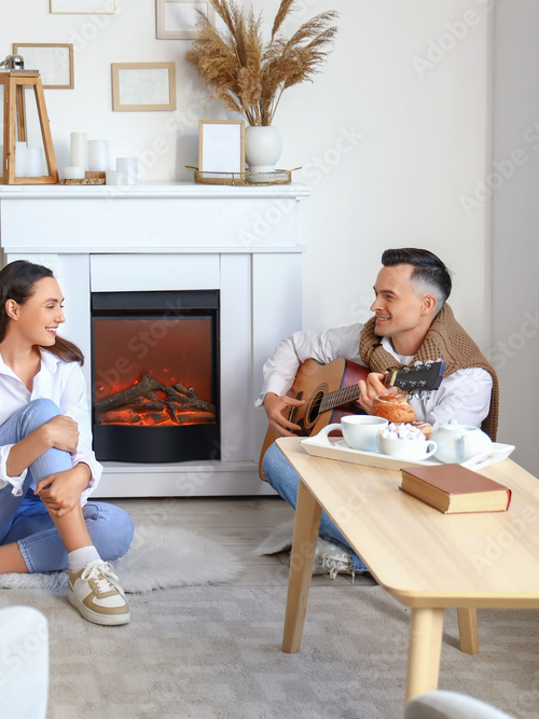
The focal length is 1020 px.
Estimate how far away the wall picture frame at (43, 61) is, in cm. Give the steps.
Edges: (12, 52), (73, 52)
True span ≈ 22.1 cm
Span in pixels = 73 - 12 = 61 px
Depth = focal length × true span / span in pixels = 1020 × 22.1 / 61 = 369.5 cm
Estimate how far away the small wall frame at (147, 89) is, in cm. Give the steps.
Edges: (112, 86), (175, 86)
True span ≈ 23.4 cm
Span in pixels = 175 - 112 = 63 px
Depth = focal length × true span / span in pixels = 1020 × 23.4 / 63 = 378.9 cm
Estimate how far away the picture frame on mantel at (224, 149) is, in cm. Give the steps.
Edges: (220, 120), (220, 173)
True span ≈ 18.7 cm
Span in pixels = 173 - 120 = 53 px
Depth = focal length × true span / span in pixels = 1020 × 18.7 / 53 = 359.9 cm
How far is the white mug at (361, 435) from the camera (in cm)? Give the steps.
Edges: (340, 422), (388, 422)
True span ≈ 10.2 cm
Span in pixels = 388 - 340 = 48 px
Depth = focal length × true span / span in pixels = 1020 × 10.2 / 48 = 216.8 cm
